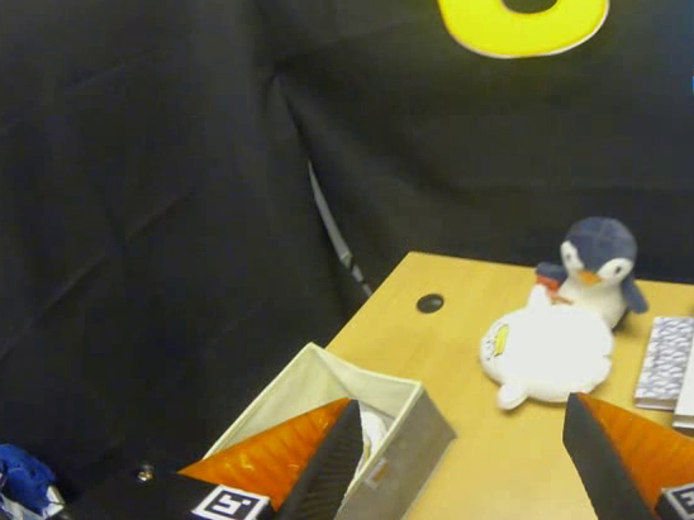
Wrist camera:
**Question:** How far into the scene is the spot at pixel <467, 156>, counting from the camera (cm)? Answer in JSON.
**Answer:** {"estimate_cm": 70.3}

**Question:** Estimate the camera's range to the spot at pixel <678, 500>. Report lengths in cm. Answer in JSON.
**Answer:** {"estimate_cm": 5.3}

**Question:** Which is the more faraway one, the spot at pixel <103, 228> or the spot at pixel <419, 447>? Answer in JSON.
**Answer:** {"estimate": "spot at pixel <103, 228>"}

**Question:** Let me check the distance from the spot at pixel <546, 157> to the spot at pixel <103, 228>. Report lengths in cm. Answer in JSON.
**Answer:** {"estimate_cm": 93.6}

**Question:** Measure the spot at pixel <467, 156> to the spot at pixel <599, 199>, straight line. Report lengths in cm. Answer in JSON.
**Answer:** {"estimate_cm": 25.4}

**Question:** I'd like to know the distance between the spot at pixel <678, 500> and the spot at pixel <400, 29>. Report lengths in cm. Answer in JSON.
**Answer:** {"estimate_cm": 77.6}

